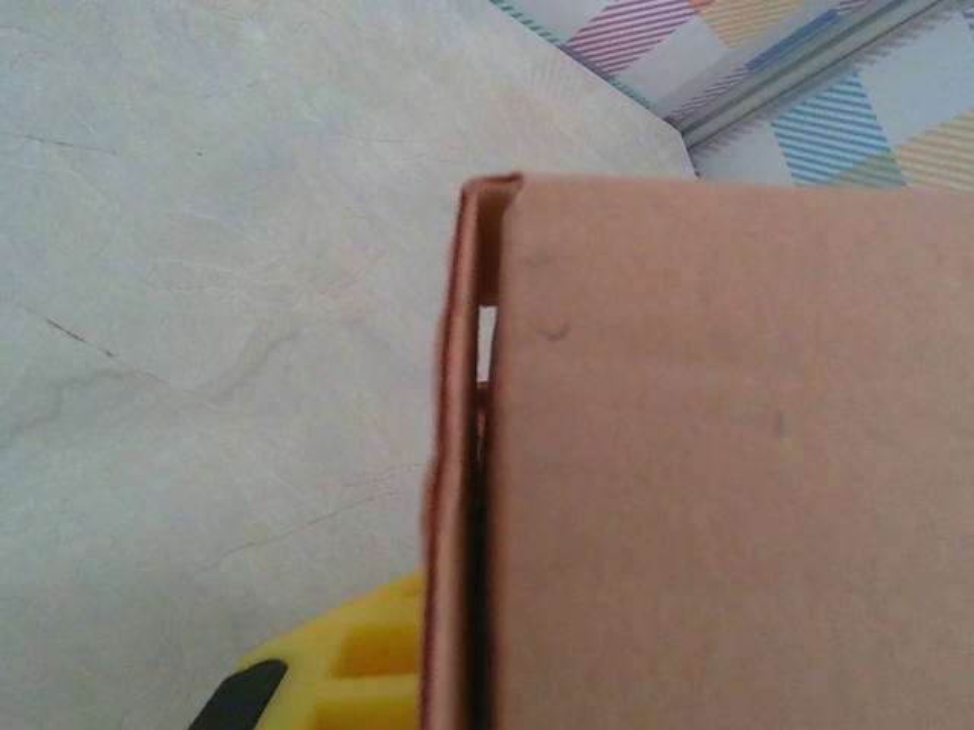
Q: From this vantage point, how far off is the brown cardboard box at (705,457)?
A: approximately 2.0 in
